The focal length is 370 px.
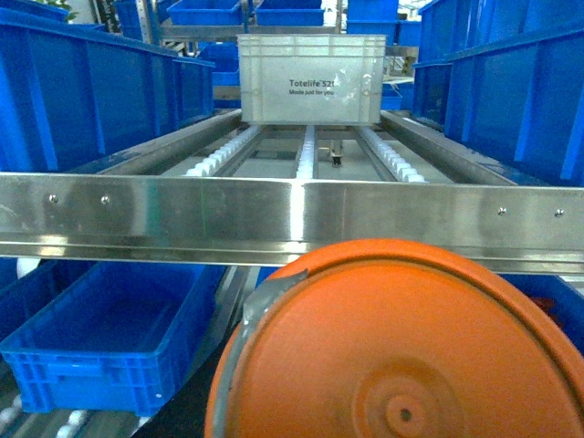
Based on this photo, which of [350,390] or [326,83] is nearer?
[350,390]

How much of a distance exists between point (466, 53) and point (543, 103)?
261 mm

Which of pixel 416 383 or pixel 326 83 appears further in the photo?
pixel 326 83

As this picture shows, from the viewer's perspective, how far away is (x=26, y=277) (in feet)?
3.07

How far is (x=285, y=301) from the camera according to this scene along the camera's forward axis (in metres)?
0.10

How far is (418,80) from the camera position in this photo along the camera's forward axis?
106.7cm

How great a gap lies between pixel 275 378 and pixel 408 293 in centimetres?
4.0

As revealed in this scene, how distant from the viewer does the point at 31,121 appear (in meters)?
0.40

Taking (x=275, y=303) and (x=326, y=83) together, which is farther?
(x=326, y=83)

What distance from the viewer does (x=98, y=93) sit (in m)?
0.50

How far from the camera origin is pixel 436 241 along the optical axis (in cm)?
37.0

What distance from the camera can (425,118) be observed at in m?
1.08

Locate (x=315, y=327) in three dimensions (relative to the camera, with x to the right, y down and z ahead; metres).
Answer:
(0.005, 0.027, 0.097)

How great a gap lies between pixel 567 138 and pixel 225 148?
520 mm

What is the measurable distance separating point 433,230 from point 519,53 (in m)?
0.32

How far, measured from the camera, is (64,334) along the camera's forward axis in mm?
860

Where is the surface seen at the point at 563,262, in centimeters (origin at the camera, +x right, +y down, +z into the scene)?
(28.0, 3.7, 38.4)
